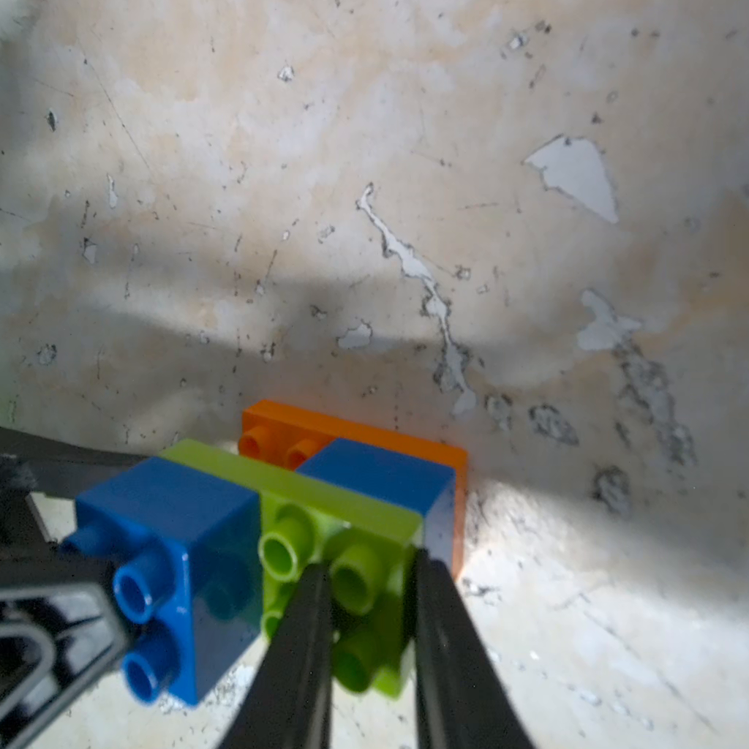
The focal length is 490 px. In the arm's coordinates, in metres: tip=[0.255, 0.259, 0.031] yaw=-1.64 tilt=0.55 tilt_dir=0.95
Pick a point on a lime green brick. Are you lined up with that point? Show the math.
Lime green brick: at (342, 527)
Spot straight below the gripper: (361, 589)
Error right in the image ≈ 0.000 m
Error up in the image ≈ 0.016 m
Image right, in the arm's axes = (cos(yaw), sin(yaw)) = (cos(-1.64), sin(-1.64)) = (-0.069, -0.998)
Image up, in the arm's axes = (-sin(yaw), cos(yaw)) = (0.998, -0.069)
Move = error right * image right + error up * image up = 0.000 * (-0.069, -0.998) + 0.016 * (0.998, -0.069) = (0.016, -0.001) m
New position = tip + move = (0.255, 0.259) + (0.016, -0.001) = (0.271, 0.258) m
Length of the move = sqrt(0.016^2 + (-0.001)^2) = 0.016 m
Lined up (within 0.02 m)? 0.016 < 0.02, so yes
